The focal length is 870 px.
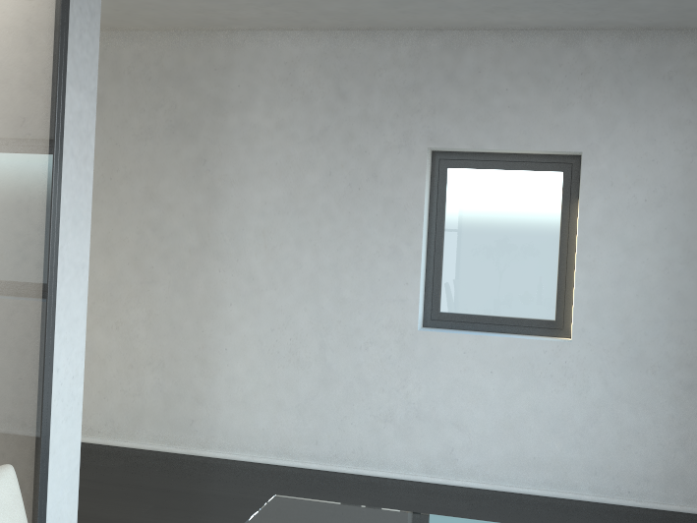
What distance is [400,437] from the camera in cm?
529

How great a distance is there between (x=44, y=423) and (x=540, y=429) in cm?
282

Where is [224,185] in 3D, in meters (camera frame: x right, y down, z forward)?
(-0.78, -0.48, 5.51)

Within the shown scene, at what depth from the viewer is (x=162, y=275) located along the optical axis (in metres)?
5.63

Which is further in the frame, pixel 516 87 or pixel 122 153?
pixel 122 153

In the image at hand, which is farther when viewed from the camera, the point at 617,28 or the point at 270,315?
the point at 270,315

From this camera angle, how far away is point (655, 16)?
15.1 feet

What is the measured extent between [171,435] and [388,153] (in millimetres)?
2275

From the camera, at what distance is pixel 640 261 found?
4952 mm

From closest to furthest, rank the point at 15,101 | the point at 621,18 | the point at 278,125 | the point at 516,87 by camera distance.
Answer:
the point at 15,101 < the point at 621,18 < the point at 516,87 < the point at 278,125

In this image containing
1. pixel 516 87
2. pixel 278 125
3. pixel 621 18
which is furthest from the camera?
pixel 278 125

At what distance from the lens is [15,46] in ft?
10.7

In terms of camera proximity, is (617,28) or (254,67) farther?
(254,67)

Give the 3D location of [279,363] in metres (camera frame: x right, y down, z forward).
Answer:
(-0.43, 0.63, 5.46)

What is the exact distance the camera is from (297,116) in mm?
5393

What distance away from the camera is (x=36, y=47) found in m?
3.39

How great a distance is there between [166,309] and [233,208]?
79 centimetres

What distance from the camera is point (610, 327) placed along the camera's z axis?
16.4ft

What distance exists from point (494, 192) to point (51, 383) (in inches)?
114

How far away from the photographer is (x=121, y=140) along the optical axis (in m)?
5.67

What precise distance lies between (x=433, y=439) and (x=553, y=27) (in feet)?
8.26

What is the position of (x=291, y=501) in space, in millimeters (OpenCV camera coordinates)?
(-155, 655, 2391)

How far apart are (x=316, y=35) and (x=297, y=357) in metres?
1.99
